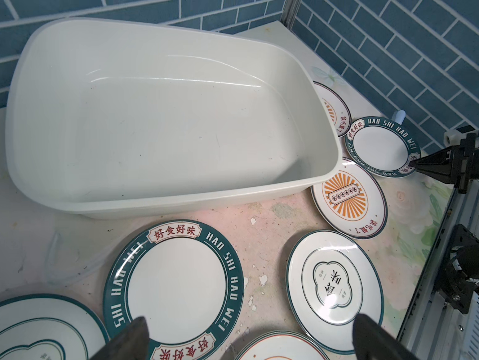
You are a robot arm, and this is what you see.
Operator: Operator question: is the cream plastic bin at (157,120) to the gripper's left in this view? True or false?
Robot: True.
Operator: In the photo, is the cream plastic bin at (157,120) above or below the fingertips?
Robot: The cream plastic bin at (157,120) appears above the fingertips in the photo.
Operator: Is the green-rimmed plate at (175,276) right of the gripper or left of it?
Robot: Going by the photo, left.
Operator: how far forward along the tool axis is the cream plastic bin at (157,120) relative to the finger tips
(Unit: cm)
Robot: Approximately 35.2cm.
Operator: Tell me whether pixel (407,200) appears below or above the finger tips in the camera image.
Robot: In the camera image, pixel (407,200) is above the finger tips.
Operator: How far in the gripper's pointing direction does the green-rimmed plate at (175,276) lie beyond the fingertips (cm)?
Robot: Approximately 16.6cm.
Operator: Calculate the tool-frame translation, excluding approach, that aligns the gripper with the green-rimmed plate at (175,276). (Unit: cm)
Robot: Go 10.3cm to the left and 13.4cm down.
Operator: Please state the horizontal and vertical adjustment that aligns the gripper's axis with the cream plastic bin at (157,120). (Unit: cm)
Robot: Shift 16.7cm to the left and 4.2cm up.
